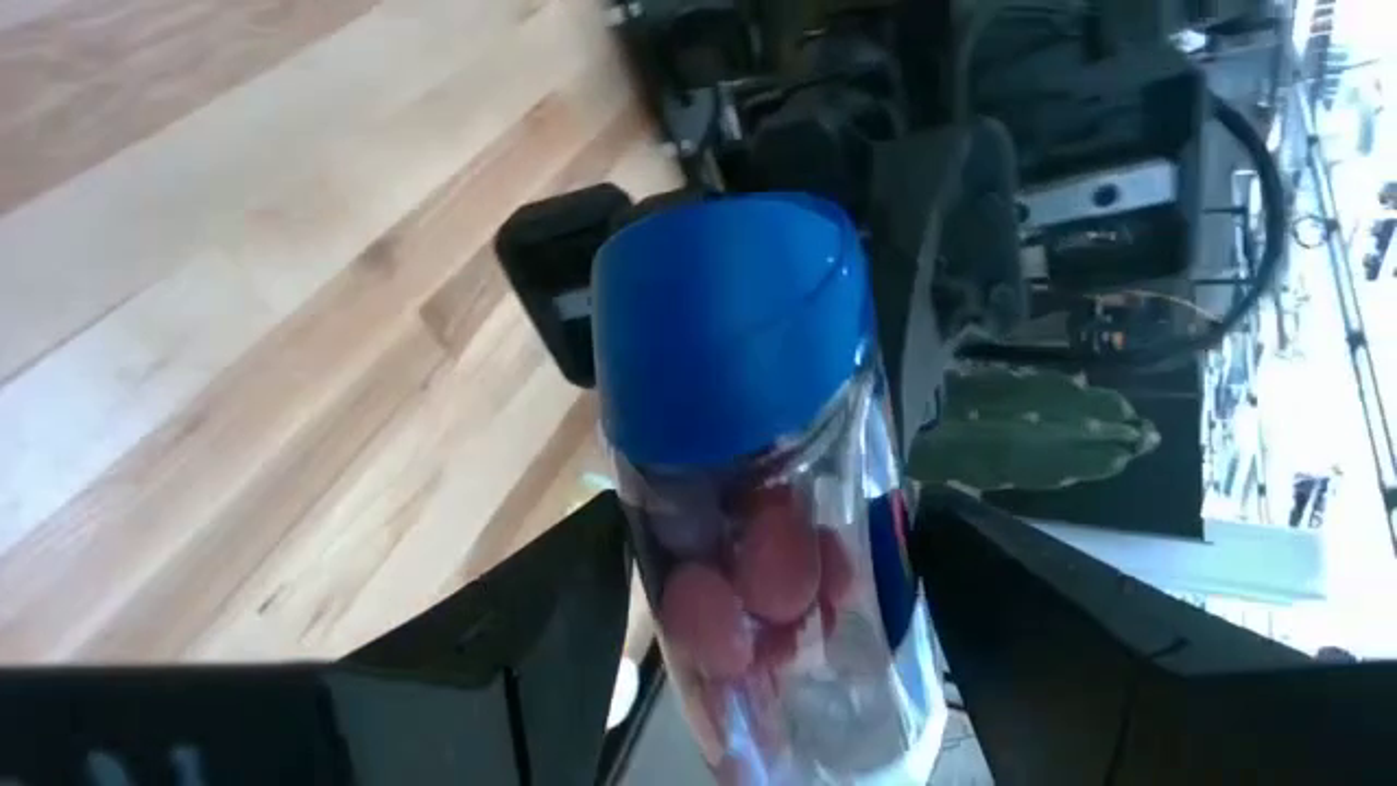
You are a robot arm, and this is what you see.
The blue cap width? The blue cap is approximately 3.7 cm in width.
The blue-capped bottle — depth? In this image, the depth of the blue-capped bottle is roughly 8.6 cm.
